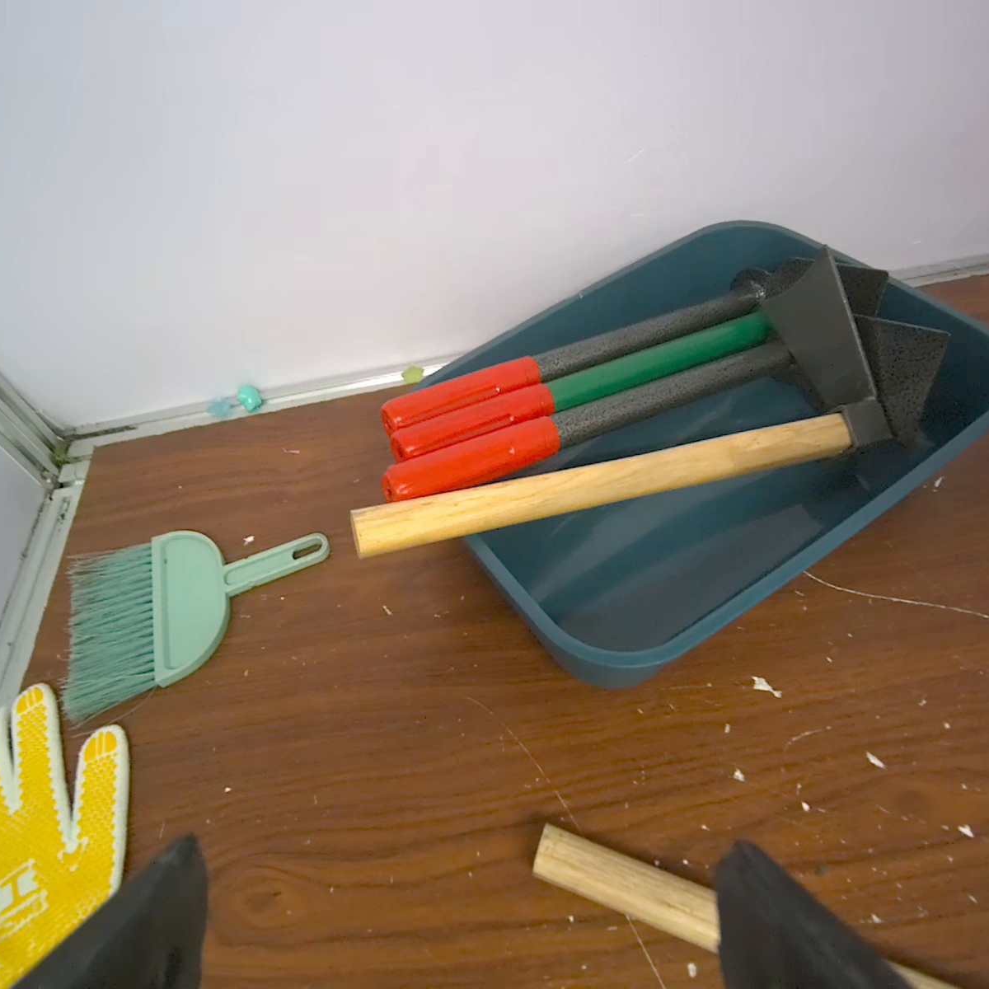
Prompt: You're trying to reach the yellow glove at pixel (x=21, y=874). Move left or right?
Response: left

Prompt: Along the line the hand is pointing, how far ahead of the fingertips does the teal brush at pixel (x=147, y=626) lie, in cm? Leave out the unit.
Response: 26.2

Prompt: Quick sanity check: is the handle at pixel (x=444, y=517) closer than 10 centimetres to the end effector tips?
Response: no

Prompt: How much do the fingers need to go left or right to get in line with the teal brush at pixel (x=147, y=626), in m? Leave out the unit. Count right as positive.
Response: -0.215

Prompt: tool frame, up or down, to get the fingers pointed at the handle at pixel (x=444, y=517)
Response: down

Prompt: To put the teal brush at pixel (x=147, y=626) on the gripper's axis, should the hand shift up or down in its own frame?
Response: down

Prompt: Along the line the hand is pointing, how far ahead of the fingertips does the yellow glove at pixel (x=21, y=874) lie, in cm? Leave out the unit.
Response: 13.7

